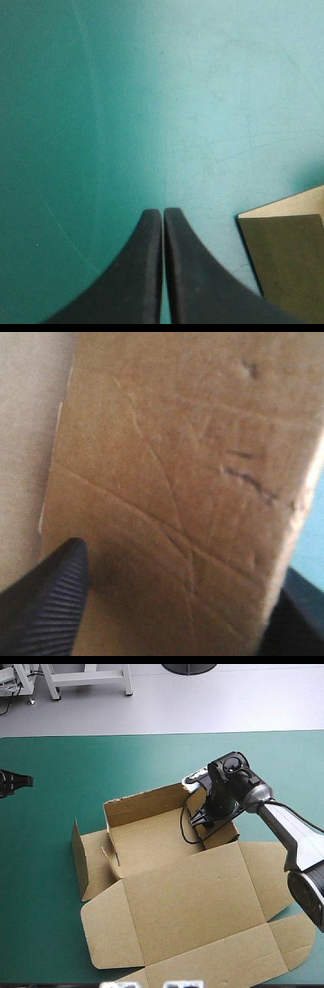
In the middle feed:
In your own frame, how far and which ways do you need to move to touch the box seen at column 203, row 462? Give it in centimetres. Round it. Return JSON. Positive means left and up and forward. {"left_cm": -1, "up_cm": 4, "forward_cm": -1}
